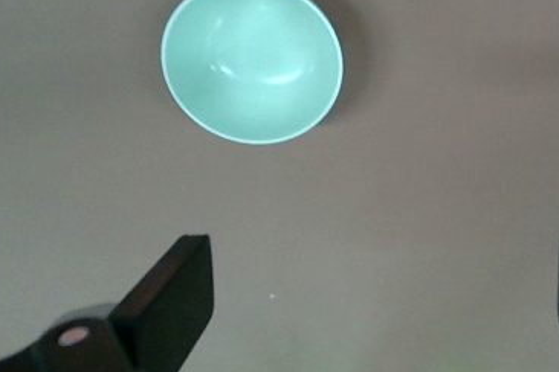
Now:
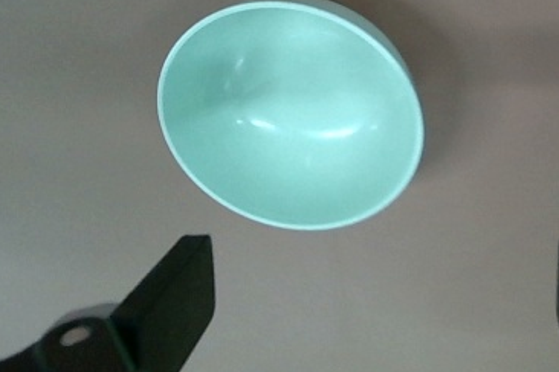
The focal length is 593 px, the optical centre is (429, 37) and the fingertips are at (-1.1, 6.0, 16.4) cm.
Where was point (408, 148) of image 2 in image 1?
[330, 88]
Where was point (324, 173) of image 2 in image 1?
[270, 106]
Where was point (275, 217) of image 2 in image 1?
[234, 134]
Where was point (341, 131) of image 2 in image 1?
[284, 78]
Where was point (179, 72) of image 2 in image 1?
[178, 28]
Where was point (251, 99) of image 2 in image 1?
[224, 54]
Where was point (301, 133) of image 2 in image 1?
[257, 79]
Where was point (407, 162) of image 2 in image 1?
[328, 98]
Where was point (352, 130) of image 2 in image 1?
[292, 77]
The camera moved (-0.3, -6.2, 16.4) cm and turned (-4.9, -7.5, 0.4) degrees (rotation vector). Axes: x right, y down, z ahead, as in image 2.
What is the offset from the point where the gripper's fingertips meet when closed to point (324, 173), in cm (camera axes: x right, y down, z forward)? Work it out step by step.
Same point in image 1: (270, 106)
Lens distortion: small
Corrected for the turn = (270, 106) rotated by (4.9, 7.5, -0.4) degrees = (352, 55)
Disparity in y = 55 − 173 = -118 px
Pixels from centre = 55 − 37 = 18 px
Depth = (focal length × move down − pixels from centre × move ahead) / disparity = (593 × (-6.2) − 18 × 16.4) / (-118) = (-3676.6 − 295.2) / (-118) = -3971.8 / (-118) = 33.7 cm
Right of the camera = (x − centre x) × depth / focal length = (324 − 429) × 33.7 / 593 = -6.0 cm
Down from the camera = (y − centre y) × depth / focal length = (173 − 37) × 33.7 / 593 = 7.7 cm
From the fingertips = (right, down, depth) − fingertips = (-6.0, 7.7, 33.7) − (-1.1, 6.0, 16.4) = (-4.9, 1.7, 17.3) cm
Between the fingers? no
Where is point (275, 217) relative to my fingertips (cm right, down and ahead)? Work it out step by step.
Same point in image 1: (234, 134)
Lens distortion: small
Corrected for the turn = (234, 134) rotated by (4.9, 7.5, -0.4) degrees = (319, 81)
Disparity in y = 81 − 217 = -136 px
Pixels from centre = 81 − 37 = 44 px
Depth = (focal length × move down − pixels from centre × move ahead) / disparity = (593 × (-6.2) − 44 × 16.4) / (-136) = (-3676.6 − 721.6) / (-136) = -4398.2 / (-136) = 32.3 cm
Right of the camera = (x − centre x) × depth / focal length = (275 − 429) × 32.3 / 593 = -8.4 cm
Down from the camera = (y − centre y) × depth / focal length = (217 − 37) × 32.3 / 593 = 9.8 cm
From the fingertips = (right, down, depth) − fingertips = (-8.4, 9.8, 32.3) − (-1.1, 6.0, 16.4) = (-7.3, 3.8, 15.9) cm
Between the fingers? no
